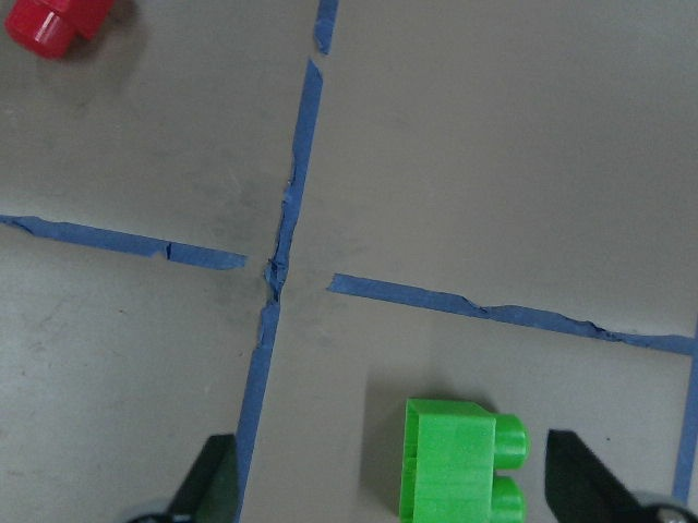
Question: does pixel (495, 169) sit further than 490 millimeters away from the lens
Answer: no

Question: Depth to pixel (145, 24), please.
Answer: 265 millimeters

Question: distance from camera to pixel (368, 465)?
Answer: 266 millimeters

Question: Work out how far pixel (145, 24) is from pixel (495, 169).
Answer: 203 millimeters

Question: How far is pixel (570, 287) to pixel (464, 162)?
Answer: 91 millimeters

